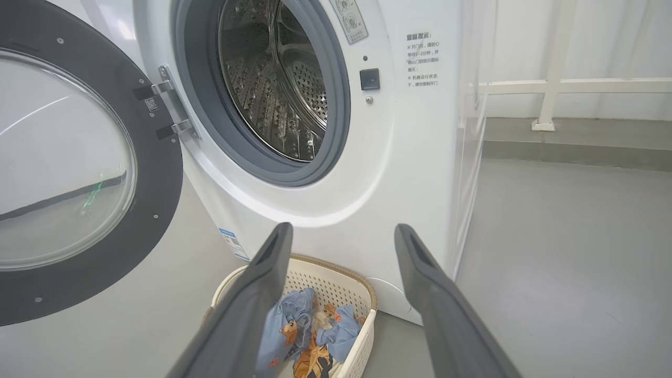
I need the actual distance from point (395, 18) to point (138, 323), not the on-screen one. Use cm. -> 87.9
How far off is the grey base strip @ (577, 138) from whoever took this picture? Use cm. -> 86.0
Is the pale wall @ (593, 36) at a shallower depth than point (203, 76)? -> No.
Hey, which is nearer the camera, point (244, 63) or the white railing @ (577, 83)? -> point (244, 63)
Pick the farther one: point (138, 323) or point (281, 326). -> point (138, 323)
